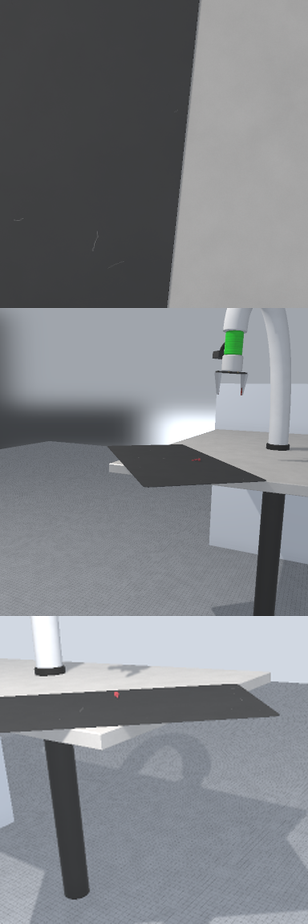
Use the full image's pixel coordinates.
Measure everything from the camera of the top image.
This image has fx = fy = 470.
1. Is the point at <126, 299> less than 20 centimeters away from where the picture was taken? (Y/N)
N
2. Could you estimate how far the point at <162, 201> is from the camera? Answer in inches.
It's about 12.9 inches away.
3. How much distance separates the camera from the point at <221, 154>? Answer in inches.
Its depth is about 12.8 inches.
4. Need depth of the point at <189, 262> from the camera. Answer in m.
0.324 meters.
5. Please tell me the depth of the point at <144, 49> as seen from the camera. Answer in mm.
337 millimeters from the camera.
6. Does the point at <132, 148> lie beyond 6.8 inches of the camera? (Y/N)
Y
